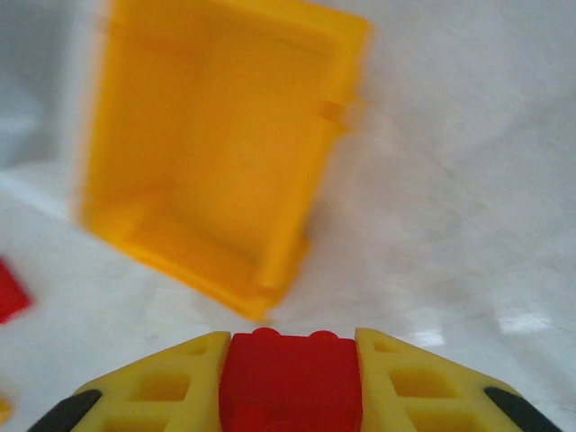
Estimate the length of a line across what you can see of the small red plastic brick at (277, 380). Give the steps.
Real span ≈ 2.7 cm
Edges: (220, 380), (360, 380)
Span in pixels = 360 − 220 = 140 px
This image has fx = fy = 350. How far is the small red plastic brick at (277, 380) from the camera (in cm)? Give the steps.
Distance = focal length × real span / span in pixels = 350 × 2.7 / 140 = 6.8 cm
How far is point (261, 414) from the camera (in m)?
0.069
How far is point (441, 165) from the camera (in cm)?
20.1
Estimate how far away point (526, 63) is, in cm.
17.7
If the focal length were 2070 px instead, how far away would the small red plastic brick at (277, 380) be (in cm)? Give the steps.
Distance = focal length × real span / span in pixels = 2070 × 2.7 / 140 = 39.9 cm
